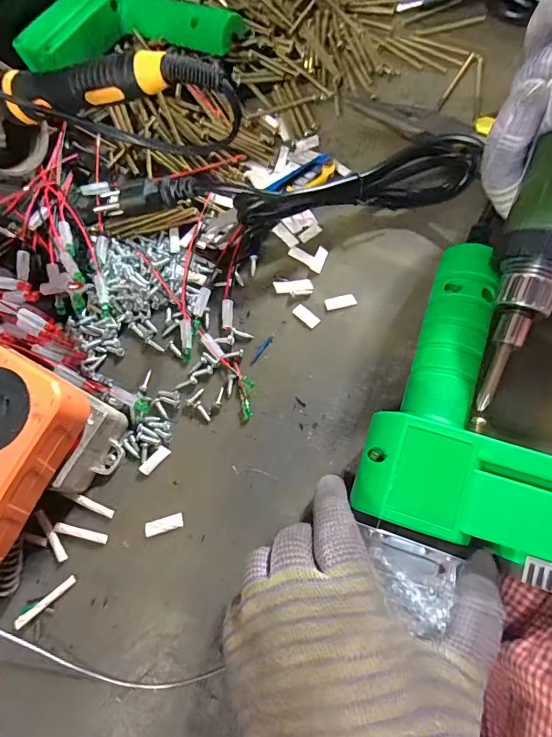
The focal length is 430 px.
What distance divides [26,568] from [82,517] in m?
0.041

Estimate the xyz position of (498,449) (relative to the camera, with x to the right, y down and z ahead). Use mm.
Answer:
(101, 37, 193)

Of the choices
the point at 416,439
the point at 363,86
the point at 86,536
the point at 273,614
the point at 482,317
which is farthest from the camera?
the point at 363,86

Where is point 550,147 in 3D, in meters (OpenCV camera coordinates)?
(0.127, -0.102, 0.206)

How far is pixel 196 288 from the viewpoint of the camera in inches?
11.47

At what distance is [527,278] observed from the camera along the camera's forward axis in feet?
0.643

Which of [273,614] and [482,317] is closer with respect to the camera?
[273,614]

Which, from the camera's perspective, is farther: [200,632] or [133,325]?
[133,325]

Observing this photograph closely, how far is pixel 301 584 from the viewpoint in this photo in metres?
0.174

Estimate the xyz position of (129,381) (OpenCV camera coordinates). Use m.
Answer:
(-0.094, 0.009, 0.272)

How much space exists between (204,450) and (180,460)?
0.050 ft

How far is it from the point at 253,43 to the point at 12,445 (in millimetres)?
332

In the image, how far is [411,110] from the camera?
315 millimetres

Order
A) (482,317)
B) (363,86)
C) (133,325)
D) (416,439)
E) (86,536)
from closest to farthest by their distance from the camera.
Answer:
1. (416,439)
2. (482,317)
3. (86,536)
4. (133,325)
5. (363,86)

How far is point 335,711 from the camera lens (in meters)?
0.146

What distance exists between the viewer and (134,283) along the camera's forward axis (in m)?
0.287

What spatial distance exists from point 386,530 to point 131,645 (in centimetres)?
15.2

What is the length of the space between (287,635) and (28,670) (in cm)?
16.0

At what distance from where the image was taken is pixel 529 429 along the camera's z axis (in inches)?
9.74

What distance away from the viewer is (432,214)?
29.8cm

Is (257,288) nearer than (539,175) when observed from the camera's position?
No

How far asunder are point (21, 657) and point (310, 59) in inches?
17.30

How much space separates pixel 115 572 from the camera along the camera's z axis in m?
0.236
